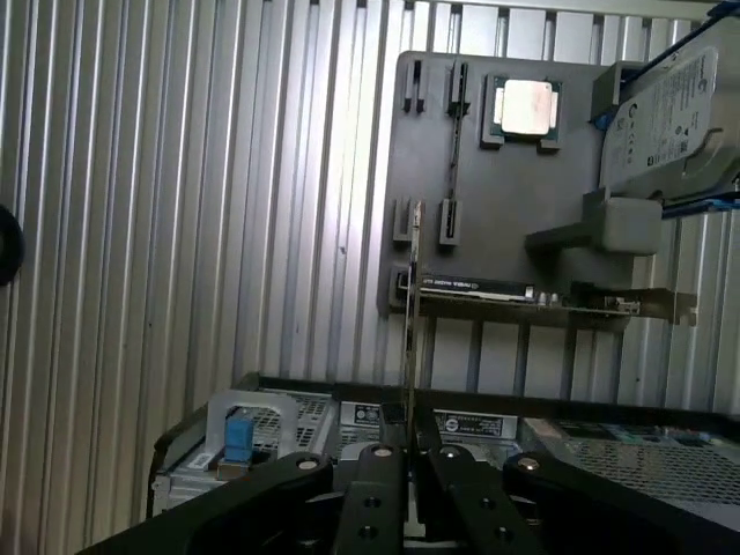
distance camera the square silver processor chip located at (525, 110)
Report lengths in centimetres.
=> roughly 35.7 cm
Is the square silver processor chip located at (525, 110) more than 8 cm wide, edge to edge? (Y/N)
=> N
